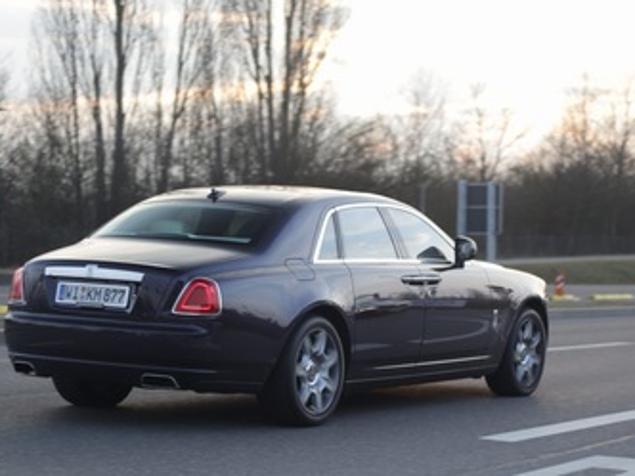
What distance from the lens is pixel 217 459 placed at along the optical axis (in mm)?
7683

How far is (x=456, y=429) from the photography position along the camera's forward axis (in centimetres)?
942

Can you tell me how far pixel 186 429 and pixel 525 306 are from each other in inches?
150

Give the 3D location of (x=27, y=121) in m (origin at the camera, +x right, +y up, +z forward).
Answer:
(-10.74, 4.32, 52.78)

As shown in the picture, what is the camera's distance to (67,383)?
388 inches

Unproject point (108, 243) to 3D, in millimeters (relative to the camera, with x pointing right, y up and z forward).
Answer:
(-1385, -38, 9390)

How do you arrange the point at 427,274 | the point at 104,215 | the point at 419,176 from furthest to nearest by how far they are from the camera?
the point at 419,176 → the point at 104,215 → the point at 427,274

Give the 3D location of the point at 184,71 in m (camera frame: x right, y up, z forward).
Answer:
(-4.57, 5.71, 48.96)

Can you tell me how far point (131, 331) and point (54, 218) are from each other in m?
45.1

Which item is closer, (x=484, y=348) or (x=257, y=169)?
(x=484, y=348)

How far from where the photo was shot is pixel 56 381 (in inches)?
386

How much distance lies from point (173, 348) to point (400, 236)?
259cm

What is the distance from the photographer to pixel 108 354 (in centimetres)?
869

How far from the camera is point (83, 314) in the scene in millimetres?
8806

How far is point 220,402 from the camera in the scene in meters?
10.5

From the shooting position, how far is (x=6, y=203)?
53752mm

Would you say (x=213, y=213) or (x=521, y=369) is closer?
(x=213, y=213)

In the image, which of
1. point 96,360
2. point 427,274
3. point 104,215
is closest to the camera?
point 96,360

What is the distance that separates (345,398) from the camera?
11.2 metres

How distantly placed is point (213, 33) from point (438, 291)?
3873 centimetres

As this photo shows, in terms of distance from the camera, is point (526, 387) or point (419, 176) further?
point (419, 176)

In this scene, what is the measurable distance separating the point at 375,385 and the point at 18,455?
3.14m

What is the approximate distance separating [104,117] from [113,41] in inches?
105
